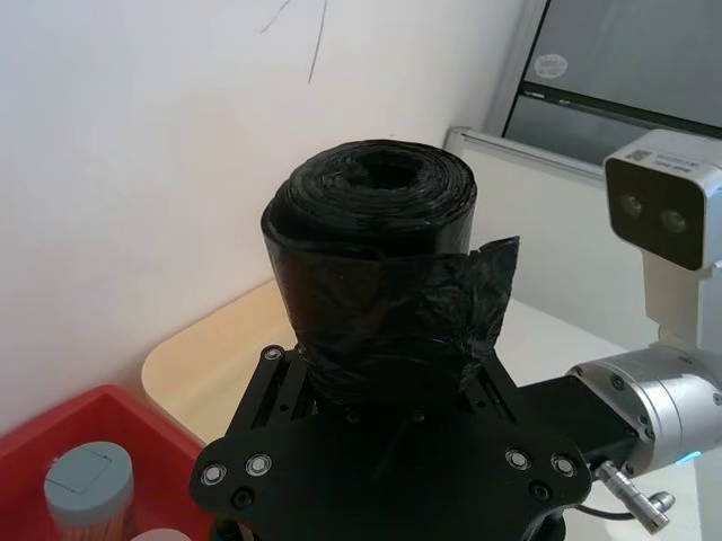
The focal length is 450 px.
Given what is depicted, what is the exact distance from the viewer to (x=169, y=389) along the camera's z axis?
419 mm

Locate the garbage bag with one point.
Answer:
(378, 259)

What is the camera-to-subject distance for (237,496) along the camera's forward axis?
0.105 metres

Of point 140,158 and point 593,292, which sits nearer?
point 140,158

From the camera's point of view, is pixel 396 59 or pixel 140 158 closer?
pixel 140 158

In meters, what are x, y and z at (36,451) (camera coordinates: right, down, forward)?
(-0.241, 0.135, 0.328)

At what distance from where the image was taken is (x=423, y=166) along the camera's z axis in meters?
0.107

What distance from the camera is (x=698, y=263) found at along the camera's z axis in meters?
0.155

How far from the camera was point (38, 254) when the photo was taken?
28.9 centimetres

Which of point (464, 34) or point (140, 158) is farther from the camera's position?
point (464, 34)

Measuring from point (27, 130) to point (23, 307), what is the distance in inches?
4.69

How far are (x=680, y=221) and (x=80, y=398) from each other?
1.345ft

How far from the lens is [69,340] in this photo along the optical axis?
33.8cm

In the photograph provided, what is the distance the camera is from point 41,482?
342 mm

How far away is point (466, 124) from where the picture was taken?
894mm

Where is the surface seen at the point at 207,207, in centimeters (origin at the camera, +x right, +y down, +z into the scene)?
(-13.9, -5.8, 40.4)

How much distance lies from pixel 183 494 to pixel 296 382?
0.937ft

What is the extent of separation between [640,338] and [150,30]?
91.2cm
